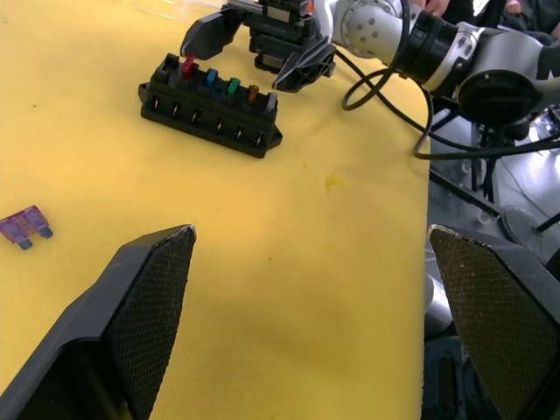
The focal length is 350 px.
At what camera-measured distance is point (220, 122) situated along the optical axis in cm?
24.7

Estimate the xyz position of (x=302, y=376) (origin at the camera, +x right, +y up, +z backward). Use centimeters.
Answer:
(1.2, -8.4, -17.1)

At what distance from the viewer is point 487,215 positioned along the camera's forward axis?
1305 mm

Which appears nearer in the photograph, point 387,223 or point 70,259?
point 70,259

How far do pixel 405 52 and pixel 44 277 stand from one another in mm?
335

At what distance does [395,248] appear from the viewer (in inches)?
9.93

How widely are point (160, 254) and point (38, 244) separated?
133 millimetres

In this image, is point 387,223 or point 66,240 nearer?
point 66,240

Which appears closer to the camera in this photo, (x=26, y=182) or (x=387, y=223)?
(x=26, y=182)

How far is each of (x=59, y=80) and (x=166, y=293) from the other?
0.810 feet

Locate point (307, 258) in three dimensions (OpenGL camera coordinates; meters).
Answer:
(0.019, -0.031, -0.220)

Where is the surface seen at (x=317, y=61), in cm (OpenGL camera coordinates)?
(2.9, 11.1, -25.9)

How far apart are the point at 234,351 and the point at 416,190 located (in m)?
0.221

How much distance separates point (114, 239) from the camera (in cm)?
18.7

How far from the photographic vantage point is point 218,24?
279 millimetres

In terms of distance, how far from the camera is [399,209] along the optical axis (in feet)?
0.930

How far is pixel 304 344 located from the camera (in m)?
0.183

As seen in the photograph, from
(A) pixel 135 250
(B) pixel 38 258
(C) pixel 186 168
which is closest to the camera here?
(A) pixel 135 250

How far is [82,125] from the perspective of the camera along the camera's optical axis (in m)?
0.231

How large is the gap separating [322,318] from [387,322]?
0.044m

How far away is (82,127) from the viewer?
230 millimetres

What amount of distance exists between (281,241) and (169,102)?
4.98 inches

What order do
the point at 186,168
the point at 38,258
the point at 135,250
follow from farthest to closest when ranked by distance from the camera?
the point at 186,168 > the point at 38,258 > the point at 135,250
